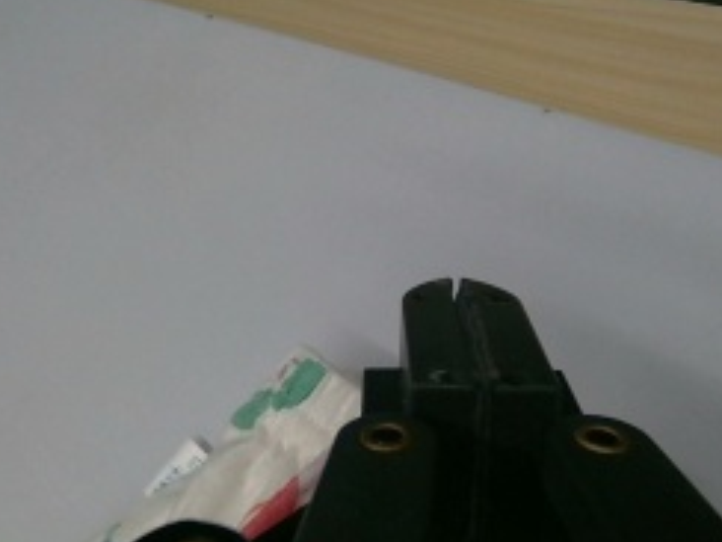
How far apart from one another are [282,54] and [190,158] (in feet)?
0.225

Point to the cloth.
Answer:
[258,439]

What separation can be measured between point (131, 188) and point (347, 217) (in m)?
0.108

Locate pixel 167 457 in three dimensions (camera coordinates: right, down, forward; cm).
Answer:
(-5.9, 5.7, 19.7)

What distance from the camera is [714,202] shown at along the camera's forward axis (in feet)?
0.625

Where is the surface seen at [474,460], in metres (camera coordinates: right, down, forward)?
(0.014, 0.023, 0.078)

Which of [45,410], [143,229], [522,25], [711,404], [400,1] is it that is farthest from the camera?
[400,1]

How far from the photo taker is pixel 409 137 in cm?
24.8

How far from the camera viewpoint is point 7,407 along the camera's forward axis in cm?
23.0

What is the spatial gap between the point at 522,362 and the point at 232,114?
23.8 cm

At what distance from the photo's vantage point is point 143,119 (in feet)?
1.023

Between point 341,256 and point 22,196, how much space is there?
6.84 inches

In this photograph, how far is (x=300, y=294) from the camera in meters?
0.220

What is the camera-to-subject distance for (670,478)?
6.3 cm

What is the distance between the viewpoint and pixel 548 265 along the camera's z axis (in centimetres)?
19.6

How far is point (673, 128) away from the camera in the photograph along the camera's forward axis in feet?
0.788

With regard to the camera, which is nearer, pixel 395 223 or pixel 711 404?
pixel 711 404

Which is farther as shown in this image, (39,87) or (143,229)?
(39,87)
